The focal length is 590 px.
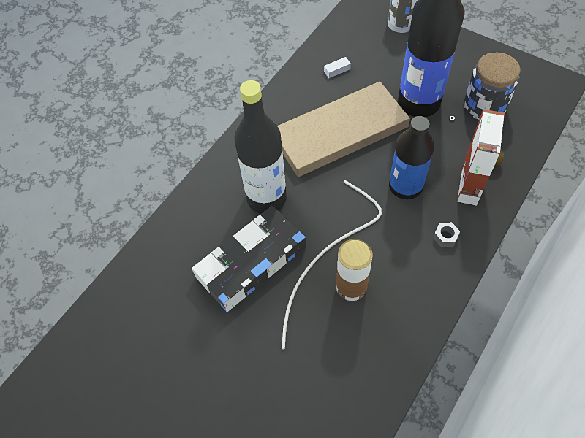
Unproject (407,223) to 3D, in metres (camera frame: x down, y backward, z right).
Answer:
(0.007, -1.085, 0.211)

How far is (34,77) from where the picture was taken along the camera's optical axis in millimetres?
2225

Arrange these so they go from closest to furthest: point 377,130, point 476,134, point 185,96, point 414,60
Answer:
point 476,134 → point 414,60 → point 377,130 → point 185,96

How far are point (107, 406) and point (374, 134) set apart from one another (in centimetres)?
68.1

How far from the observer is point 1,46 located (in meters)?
2.31

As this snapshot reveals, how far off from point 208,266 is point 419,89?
0.52 m

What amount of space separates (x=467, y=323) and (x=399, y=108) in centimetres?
77.2

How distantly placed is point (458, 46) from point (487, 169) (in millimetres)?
422

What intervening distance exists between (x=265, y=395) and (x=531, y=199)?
127.5cm

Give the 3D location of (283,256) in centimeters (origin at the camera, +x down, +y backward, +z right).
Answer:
(6.5, -102.2, -1.6)

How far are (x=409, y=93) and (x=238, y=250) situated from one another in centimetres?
46.0

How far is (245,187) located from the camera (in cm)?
105.9

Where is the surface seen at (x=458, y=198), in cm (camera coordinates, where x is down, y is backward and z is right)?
(-3.9, -110.0, 30.7)

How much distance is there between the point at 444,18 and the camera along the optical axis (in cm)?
99.4

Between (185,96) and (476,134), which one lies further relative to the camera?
(185,96)

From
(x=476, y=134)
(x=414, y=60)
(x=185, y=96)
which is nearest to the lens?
(x=476, y=134)

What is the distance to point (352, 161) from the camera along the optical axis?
115.8 cm

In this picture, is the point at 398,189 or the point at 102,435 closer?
the point at 102,435

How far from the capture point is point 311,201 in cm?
111.6

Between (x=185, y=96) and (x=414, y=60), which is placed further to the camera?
(x=185, y=96)

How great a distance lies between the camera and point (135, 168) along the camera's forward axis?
199.6cm

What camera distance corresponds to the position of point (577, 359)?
53.6cm

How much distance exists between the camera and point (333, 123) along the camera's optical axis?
117.2 centimetres
